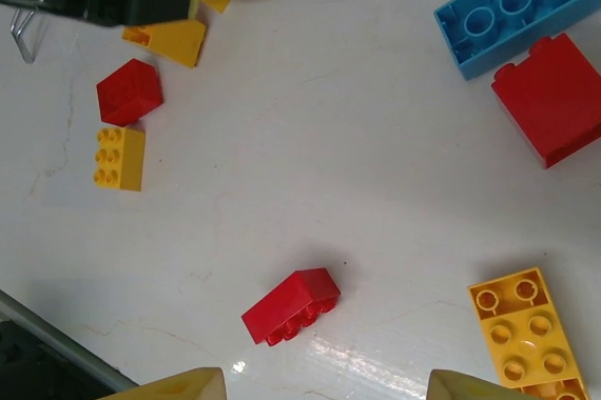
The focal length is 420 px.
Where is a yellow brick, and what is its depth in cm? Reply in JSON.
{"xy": [178, 40], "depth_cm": 28.3}
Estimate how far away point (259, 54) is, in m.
0.275
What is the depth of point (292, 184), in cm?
26.0
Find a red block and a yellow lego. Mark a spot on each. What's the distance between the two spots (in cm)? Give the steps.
Red block: at (556, 96), depth ~ 16.1 cm
Yellow lego: at (523, 330), depth ~ 17.7 cm
Offset in the image plane ~ 9.5 cm
Depth offset = 17.7 - 16.1 = 1.6 cm
Straight-line distance = sqrt(offset in the image plane**2 + depth offset**2) = sqrt(9.5**2 + 1.6**2) = 9.6 cm
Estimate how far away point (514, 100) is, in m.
0.169
